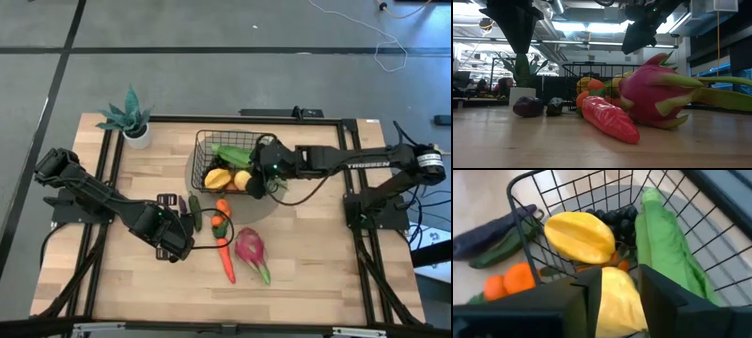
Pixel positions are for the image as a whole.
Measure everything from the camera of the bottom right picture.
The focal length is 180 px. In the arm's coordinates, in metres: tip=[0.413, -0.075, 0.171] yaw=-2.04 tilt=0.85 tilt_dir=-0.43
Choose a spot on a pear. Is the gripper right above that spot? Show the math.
Pear: at (617, 305)
Spot straight below the gripper: (616, 297)
Offset right in the image ≈ 0.000 m
Offset up in the image ≈ -0.008 m
Image right, in the arm's axes = (cos(yaw), sin(yaw)) = (cos(-2.04), sin(-2.04)) = (-0.452, -0.892)
Image up, in the arm's axes = (-sin(yaw), cos(yaw)) = (0.892, -0.452)
Move = offset right × image right + offset up × image up = 0.000 × (-0.452, -0.892) + (-0.008) × (0.892, -0.452) = (-0.007, 0.004) m
Target = tip + move = (0.413, -0.075) + (-0.007, 0.004) = (0.406, -0.071) m
Length of the move = √((-0.007)² + 0.004²) = 0.008 m
Lined up (within 0.02 m)? 0.008 < 0.02, so yes
